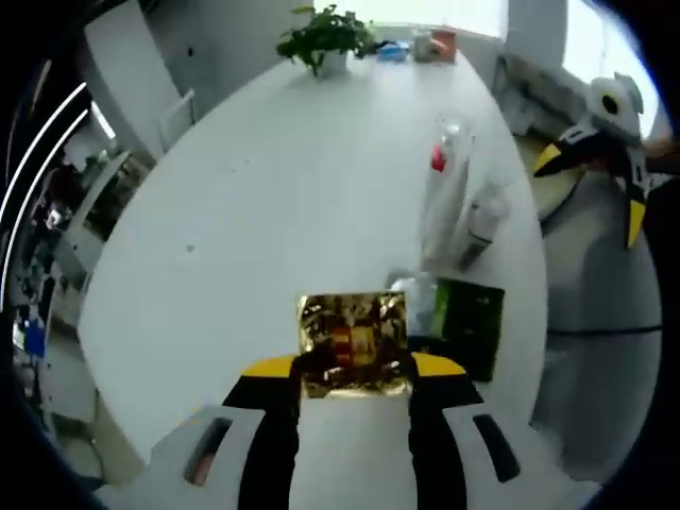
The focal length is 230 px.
Checking the spot at pixel (393, 84) against the spot at pixel (396, 299), the farther from the camera turns out to be the spot at pixel (393, 84).
The z-distance from the camera to the spot at pixel (421, 87) is 55 cm.
The spot at pixel (380, 194) is at a depth of 34 cm.
The range from the camera to the spot at pixel (325, 120) is 49 cm.
